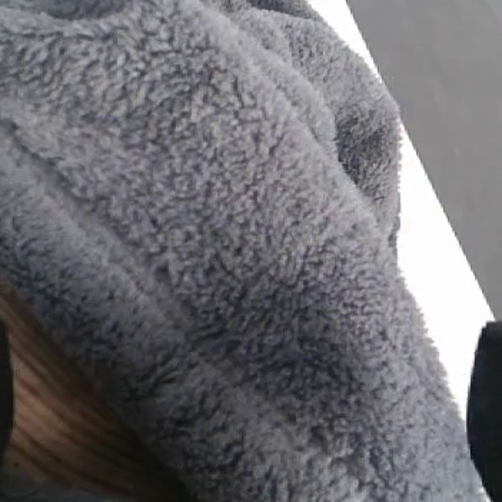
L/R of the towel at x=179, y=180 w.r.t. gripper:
Left.
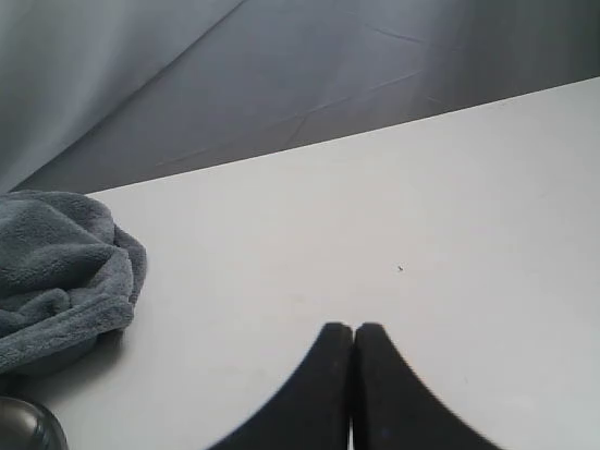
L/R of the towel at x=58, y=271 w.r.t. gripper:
Left.
